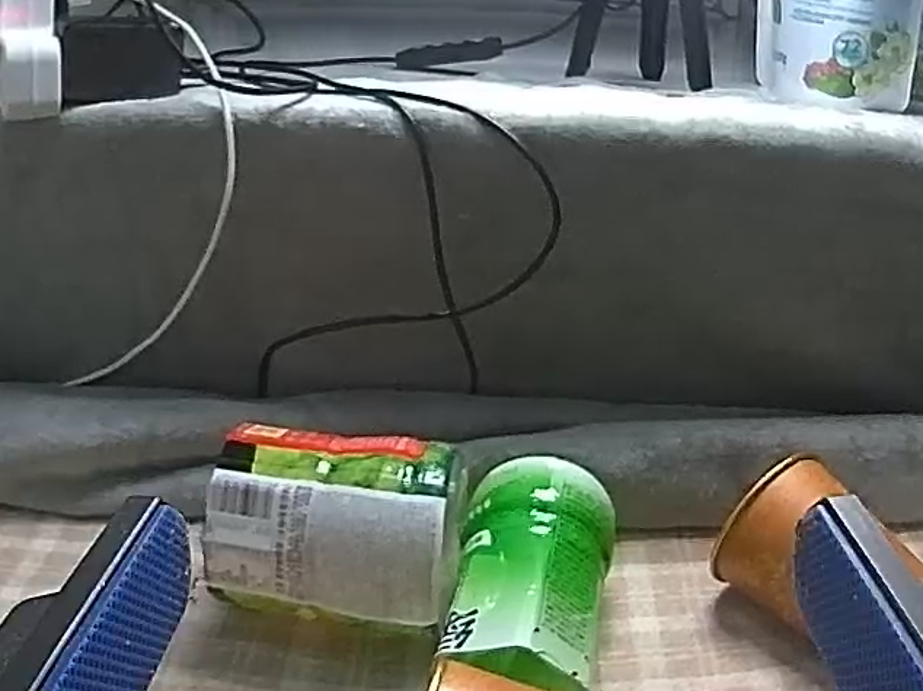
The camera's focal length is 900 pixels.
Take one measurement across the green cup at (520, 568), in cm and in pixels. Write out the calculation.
True span ≈ 5.6 cm
Edges: (460, 556), (602, 586)
Span in the image = √((602 − 460)² + (586 − 556)²) = 145 px
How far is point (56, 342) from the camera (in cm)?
44.1
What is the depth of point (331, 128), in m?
0.406
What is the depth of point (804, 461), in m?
0.367
